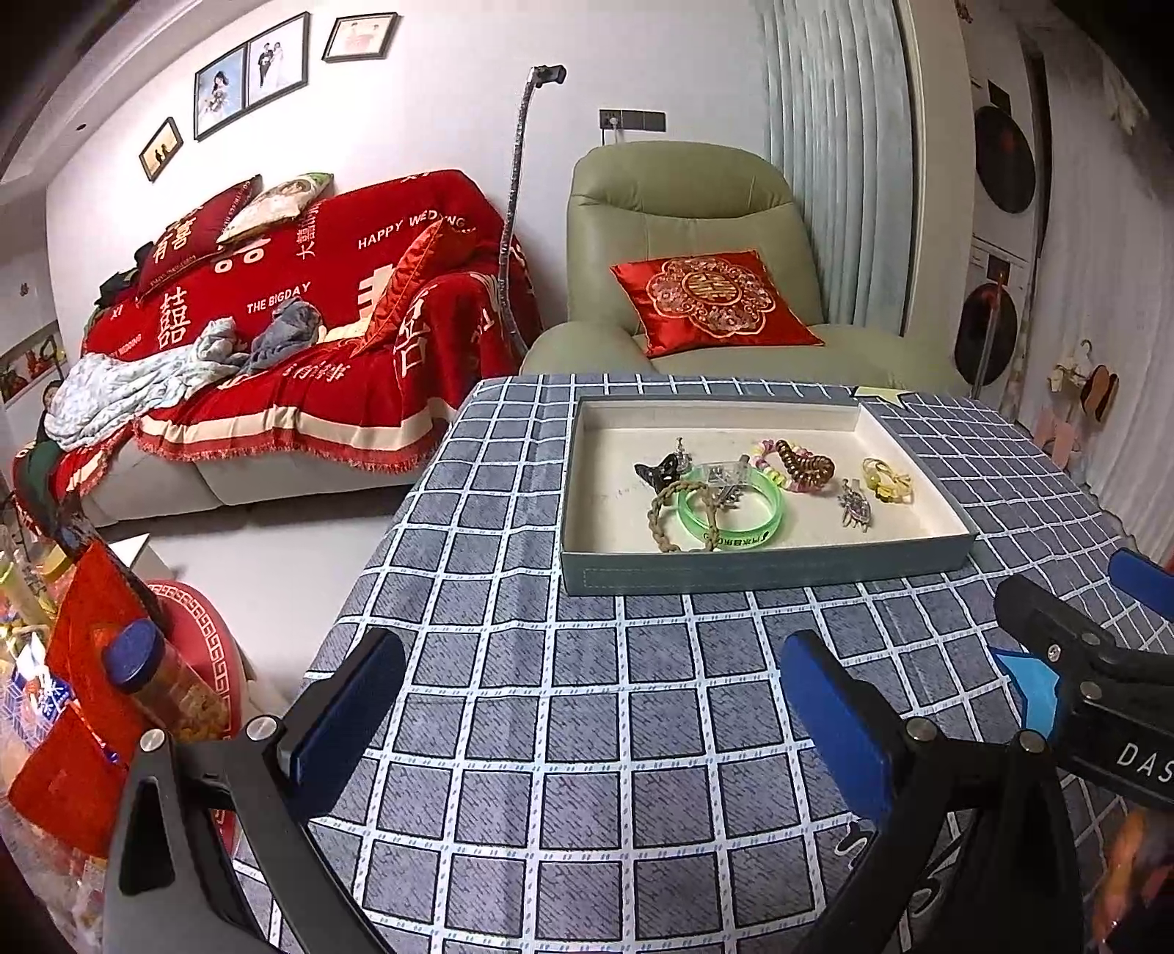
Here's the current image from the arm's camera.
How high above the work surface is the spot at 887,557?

It's 2.3cm up.

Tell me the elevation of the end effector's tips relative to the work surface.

I'd estimate 9.7cm.

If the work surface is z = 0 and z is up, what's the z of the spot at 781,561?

Its height is 2.5cm.

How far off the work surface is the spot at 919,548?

Its height is 2.8cm.

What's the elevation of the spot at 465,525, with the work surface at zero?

Its height is 0.0cm.

